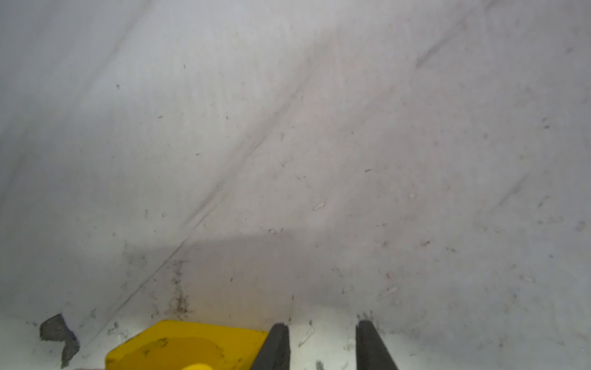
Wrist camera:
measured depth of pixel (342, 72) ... 105 millimeters
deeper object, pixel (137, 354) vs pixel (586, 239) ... Pixel (137, 354)
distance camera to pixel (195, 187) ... 132 millimeters
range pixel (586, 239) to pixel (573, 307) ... 21 millimeters
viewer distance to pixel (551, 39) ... 80 millimeters
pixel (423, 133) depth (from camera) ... 95 millimeters
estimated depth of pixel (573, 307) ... 79 millimeters
